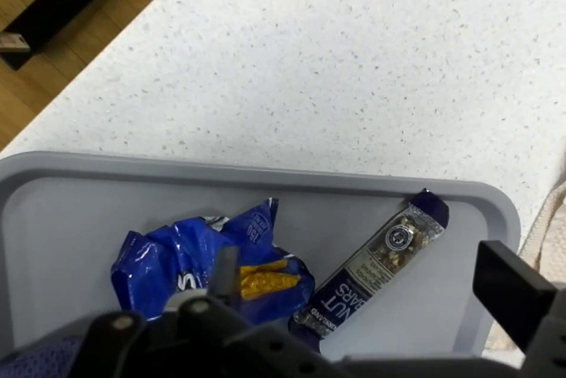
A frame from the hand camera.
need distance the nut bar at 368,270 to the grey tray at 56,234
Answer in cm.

22.9 centimetres.

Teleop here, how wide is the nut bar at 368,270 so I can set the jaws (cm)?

3.4 centimetres.

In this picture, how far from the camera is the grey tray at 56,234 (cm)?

31.0 centimetres.

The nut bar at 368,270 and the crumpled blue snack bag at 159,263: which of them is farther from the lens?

The nut bar.

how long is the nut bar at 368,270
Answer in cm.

14.2 centimetres.

